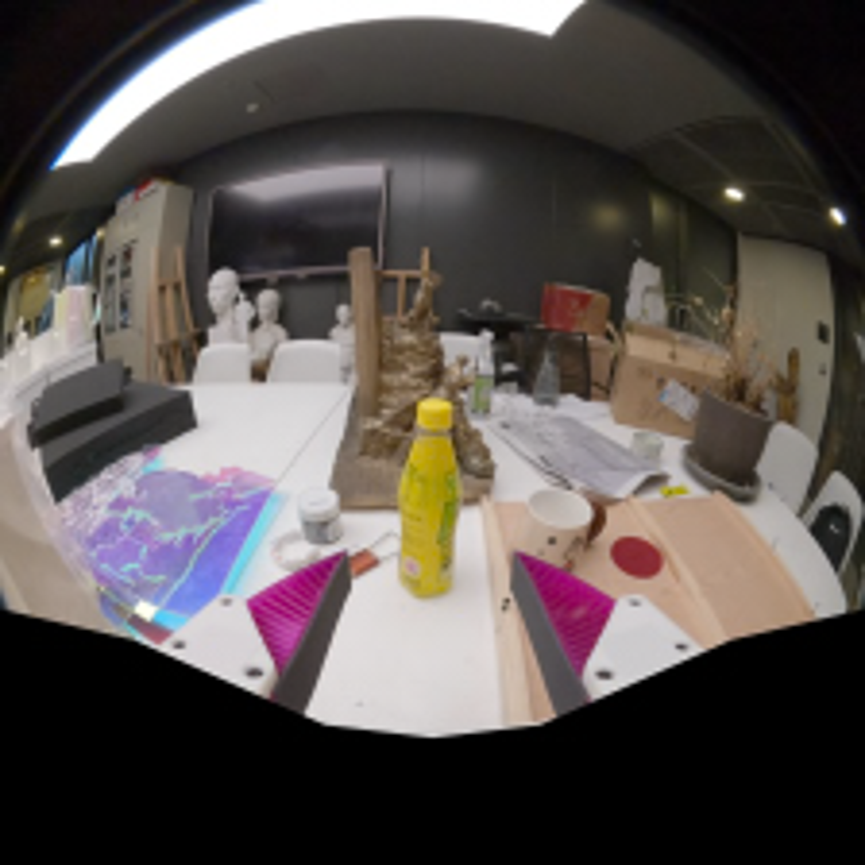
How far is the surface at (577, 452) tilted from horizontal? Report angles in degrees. 5
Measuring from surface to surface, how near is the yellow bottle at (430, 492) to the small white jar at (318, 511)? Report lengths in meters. 0.118
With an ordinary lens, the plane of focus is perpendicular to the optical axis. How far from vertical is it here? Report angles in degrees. 24
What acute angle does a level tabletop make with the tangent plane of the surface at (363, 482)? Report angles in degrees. 1
